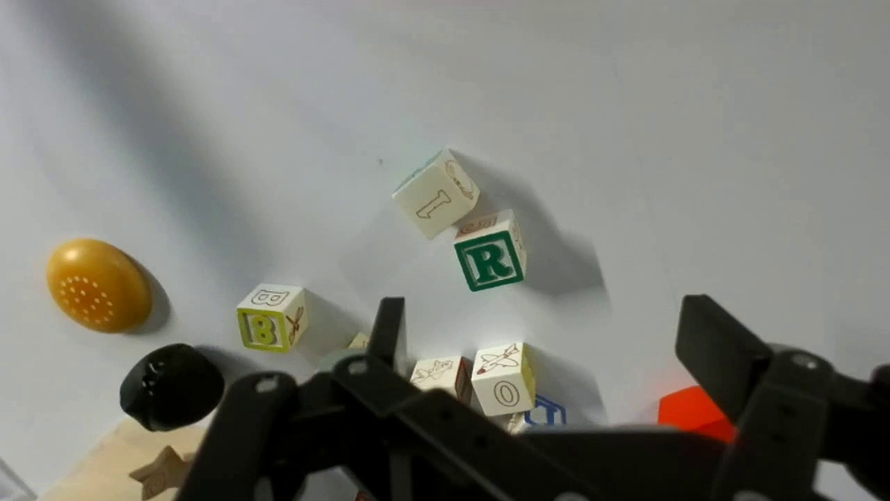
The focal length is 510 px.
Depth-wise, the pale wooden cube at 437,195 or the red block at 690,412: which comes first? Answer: pale wooden cube
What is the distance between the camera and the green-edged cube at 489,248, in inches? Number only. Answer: 10.0
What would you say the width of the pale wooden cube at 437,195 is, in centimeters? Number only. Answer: 3.7
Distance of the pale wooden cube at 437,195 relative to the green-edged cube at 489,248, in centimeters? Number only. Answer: 3.7
